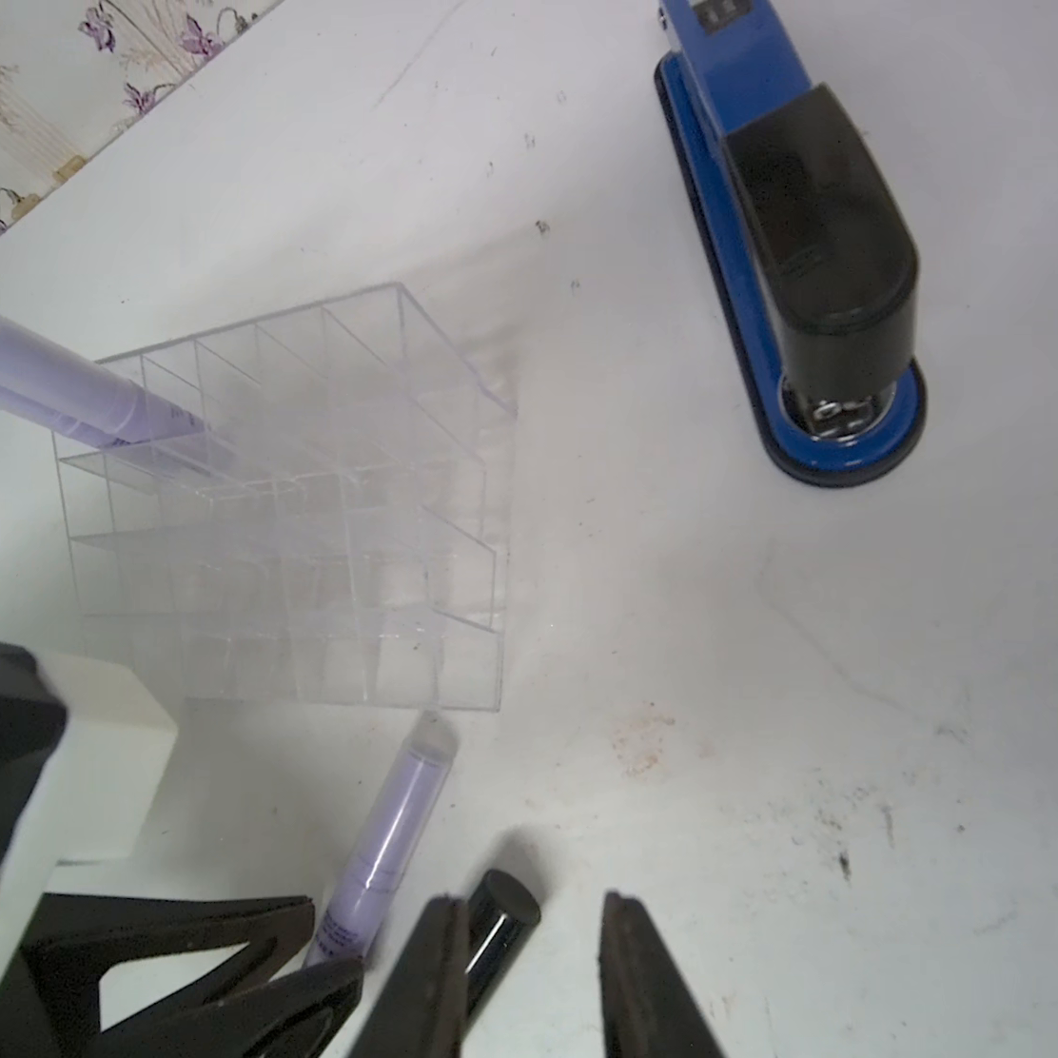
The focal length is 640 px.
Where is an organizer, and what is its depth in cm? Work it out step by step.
Position in the image: (289, 549)
Opposite edges: (275, 699), (288, 311)
Apparent span = √((288 − 275)² + (699 − 311)²) = 388 px
Physical span ≈ 15.9 cm
Depth = focal length × physical span / apparent span = 640 × 15.9 / 388 = 26.2 cm
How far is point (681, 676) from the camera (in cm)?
18.5
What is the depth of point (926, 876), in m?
0.15
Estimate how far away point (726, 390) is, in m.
0.20
